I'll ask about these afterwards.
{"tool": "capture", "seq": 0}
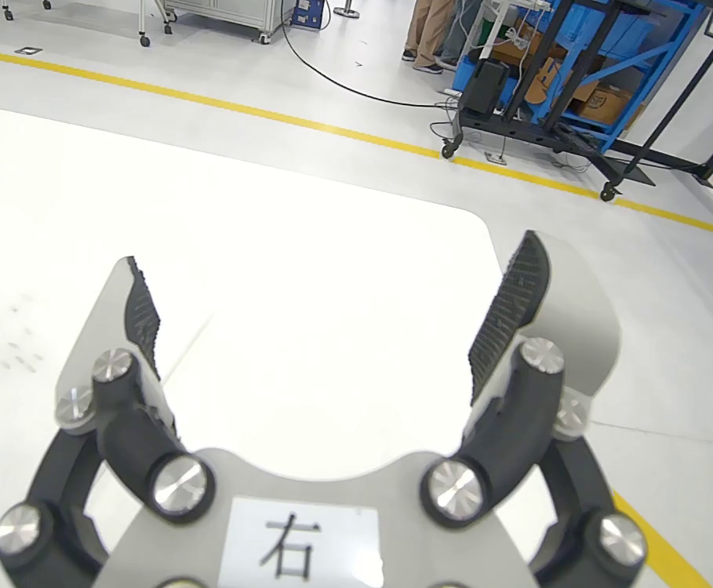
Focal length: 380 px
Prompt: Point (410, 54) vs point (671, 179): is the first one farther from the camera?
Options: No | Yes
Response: Yes

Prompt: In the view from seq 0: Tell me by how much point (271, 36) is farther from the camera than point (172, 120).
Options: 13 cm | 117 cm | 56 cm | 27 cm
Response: 117 cm

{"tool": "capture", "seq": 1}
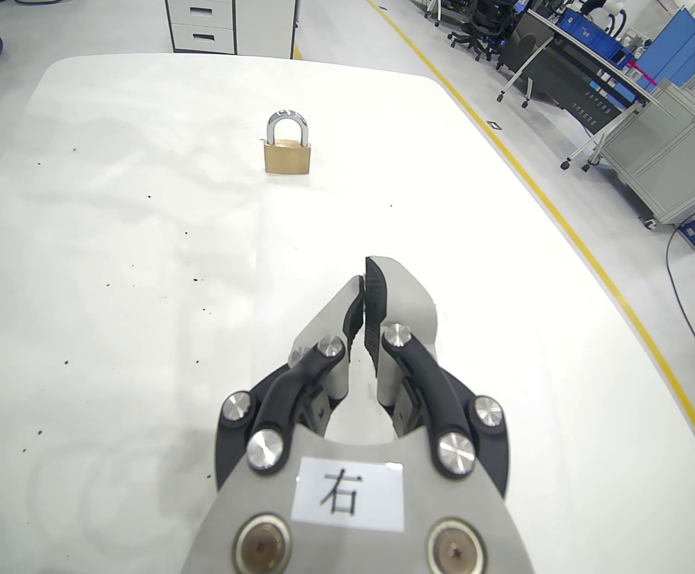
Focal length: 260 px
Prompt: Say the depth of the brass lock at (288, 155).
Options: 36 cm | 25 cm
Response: 25 cm

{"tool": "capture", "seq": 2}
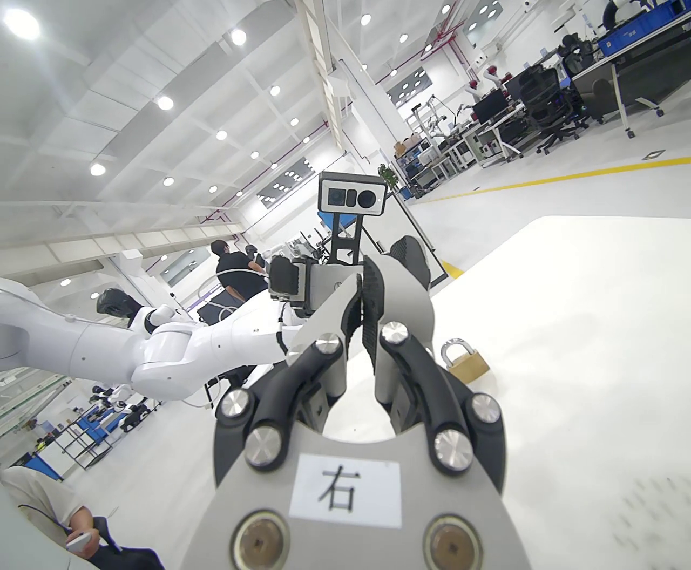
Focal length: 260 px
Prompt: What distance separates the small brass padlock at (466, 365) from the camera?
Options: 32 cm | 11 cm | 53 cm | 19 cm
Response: 32 cm

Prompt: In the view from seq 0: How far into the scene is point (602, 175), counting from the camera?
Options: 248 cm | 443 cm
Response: 248 cm

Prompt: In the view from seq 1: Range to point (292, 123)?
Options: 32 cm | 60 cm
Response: 32 cm

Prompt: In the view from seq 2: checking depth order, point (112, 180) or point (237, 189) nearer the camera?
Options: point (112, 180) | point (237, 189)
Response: point (112, 180)

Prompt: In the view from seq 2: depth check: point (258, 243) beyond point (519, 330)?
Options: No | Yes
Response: Yes

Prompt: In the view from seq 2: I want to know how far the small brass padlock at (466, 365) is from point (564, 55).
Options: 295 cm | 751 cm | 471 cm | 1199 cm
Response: 471 cm

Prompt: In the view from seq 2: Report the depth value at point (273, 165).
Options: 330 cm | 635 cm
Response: 635 cm

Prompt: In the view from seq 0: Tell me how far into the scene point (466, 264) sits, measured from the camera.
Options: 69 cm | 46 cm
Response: 46 cm

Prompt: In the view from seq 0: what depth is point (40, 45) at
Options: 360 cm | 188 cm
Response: 188 cm

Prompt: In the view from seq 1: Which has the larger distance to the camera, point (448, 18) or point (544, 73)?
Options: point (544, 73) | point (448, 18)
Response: point (448, 18)

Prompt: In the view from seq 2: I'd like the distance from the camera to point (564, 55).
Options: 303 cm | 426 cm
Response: 303 cm

